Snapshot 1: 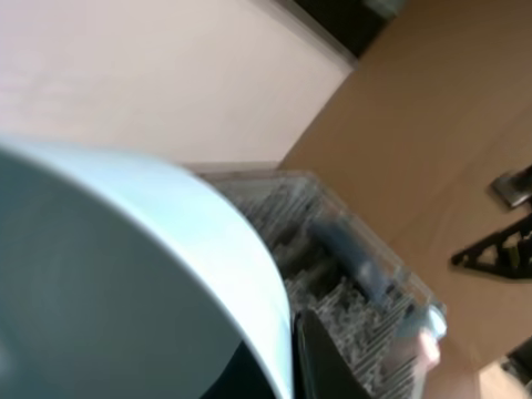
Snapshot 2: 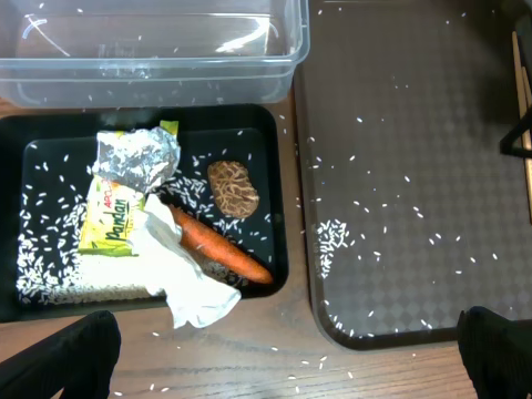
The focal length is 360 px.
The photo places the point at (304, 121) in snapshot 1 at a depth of 106.1 centimetres.
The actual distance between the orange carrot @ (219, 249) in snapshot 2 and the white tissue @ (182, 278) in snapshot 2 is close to 5.5 centimetres.
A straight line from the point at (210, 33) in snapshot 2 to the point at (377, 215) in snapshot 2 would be 27.8 centimetres long.
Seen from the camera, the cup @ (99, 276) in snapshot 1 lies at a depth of 12.6 centimetres.
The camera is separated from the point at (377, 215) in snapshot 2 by 37.5 centimetres.
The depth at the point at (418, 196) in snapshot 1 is 95.4 centimetres.
